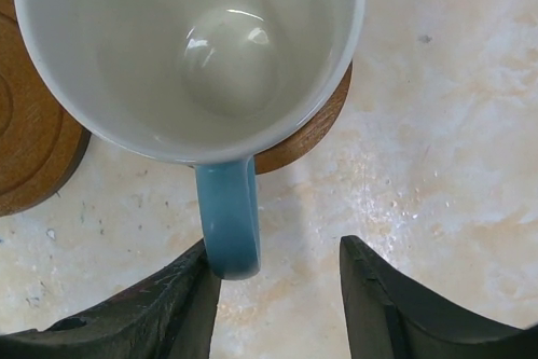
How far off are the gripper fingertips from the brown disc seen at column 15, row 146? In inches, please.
5.6 inches.
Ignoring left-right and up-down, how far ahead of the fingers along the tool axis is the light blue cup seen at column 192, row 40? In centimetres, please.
8.8 centimetres.
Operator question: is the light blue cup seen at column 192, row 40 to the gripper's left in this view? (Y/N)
Y.
